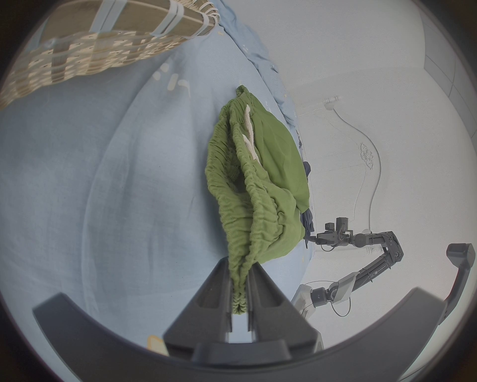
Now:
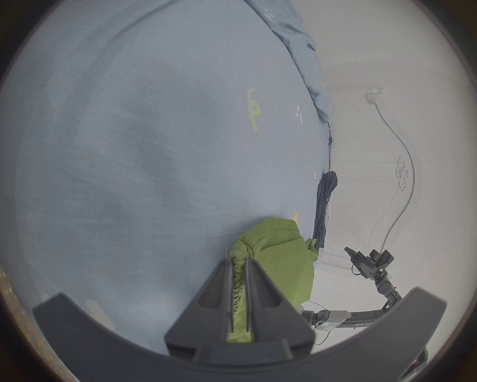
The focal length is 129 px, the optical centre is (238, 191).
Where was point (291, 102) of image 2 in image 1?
[261, 97]
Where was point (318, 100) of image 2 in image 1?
[283, 108]
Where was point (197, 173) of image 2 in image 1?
[226, 90]
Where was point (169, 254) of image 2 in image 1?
[218, 103]
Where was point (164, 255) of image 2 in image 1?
[216, 102]
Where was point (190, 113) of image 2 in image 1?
[223, 75]
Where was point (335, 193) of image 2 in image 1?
[313, 185]
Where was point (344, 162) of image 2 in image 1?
[315, 159]
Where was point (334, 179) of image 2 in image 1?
[307, 166]
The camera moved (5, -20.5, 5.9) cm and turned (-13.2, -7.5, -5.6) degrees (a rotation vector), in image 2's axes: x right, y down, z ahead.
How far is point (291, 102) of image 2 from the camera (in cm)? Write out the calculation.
In image 1: (261, 97)
Lens distortion: too large to triangulate
Depth by eye ≈ 22.4 cm
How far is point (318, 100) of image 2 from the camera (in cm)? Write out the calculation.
In image 1: (283, 108)
Lens distortion: too large to triangulate
Depth by eye ≈ 43.5 cm
